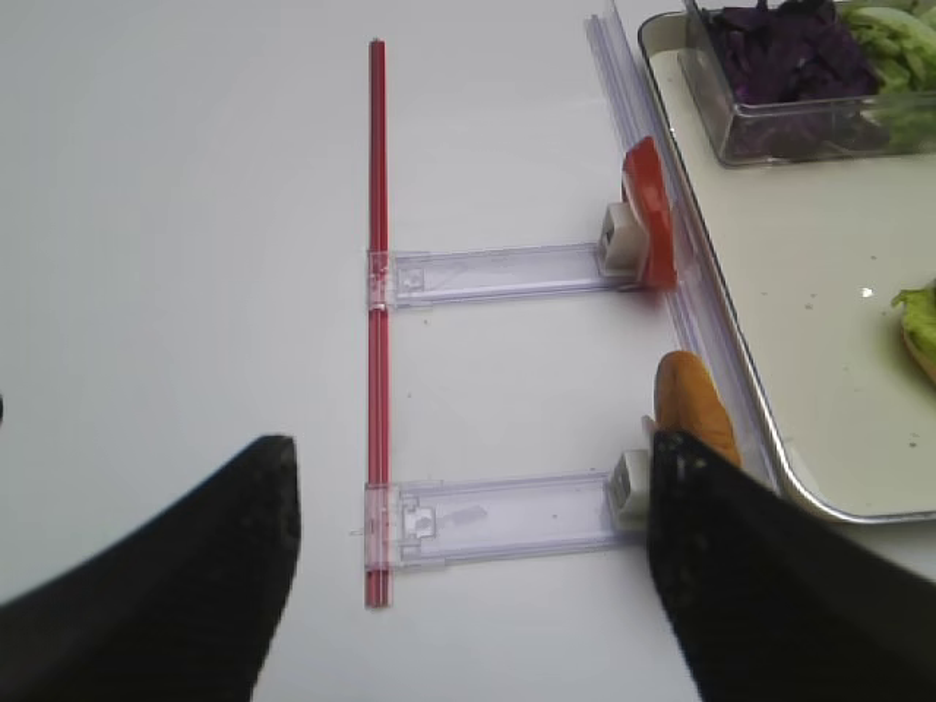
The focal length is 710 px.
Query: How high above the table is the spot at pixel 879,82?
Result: around 26 millimeters
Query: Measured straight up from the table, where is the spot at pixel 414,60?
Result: around 0 millimeters
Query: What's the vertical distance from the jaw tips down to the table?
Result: around 213 millimeters
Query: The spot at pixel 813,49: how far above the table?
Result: around 37 millimeters
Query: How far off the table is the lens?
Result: around 330 millimeters
